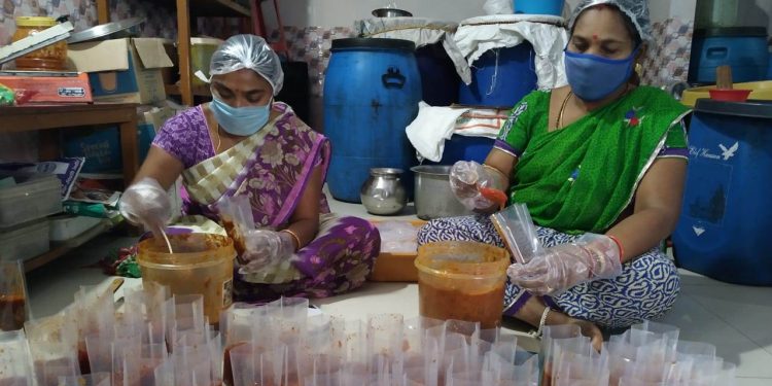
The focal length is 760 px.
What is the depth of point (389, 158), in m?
3.60
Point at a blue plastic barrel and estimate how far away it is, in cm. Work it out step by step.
Position in the image: (370, 110)
Edge pixels: (357, 201), (378, 40)
Size in the image = √((378 − 357)² + (201 − 40)²) = 162 px
Physical size ≈ 76.3 cm
Depth = focal length × physical size / size in the image = 760 × 76.3 / 162 = 358.0 cm
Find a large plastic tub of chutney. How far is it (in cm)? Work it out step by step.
Position in the image: (191, 268)
Edge pixels: (139, 247), (232, 284)
Size in the image = √((232 − 139)² + (284 − 247)²) = 100 px
Physical size ≈ 23.7 cm
Depth = focal length × physical size / size in the image = 760 × 23.7 / 100 = 180.1 cm
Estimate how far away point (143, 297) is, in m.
1.68
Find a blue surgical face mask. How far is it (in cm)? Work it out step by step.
Position in the image: (597, 74)
Edge pixels: (567, 76), (632, 71)
Size in the image = √((632 − 567)² + (76 − 71)²) = 65 px
Physical size ≈ 17.4 cm
Depth = focal length × physical size / size in the image = 760 × 17.4 / 65 = 203.4 cm
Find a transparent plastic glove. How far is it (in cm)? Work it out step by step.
Position in the image: (568, 266)
Edge pixels: (512, 280), (619, 251)
Size in the image = √((619 − 512)² + (280 − 251)²) = 111 px
Physical size ≈ 26.3 cm
Depth = focal length × physical size / size in the image = 760 × 26.3 / 111 = 180.1 cm
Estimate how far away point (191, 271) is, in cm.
178.6
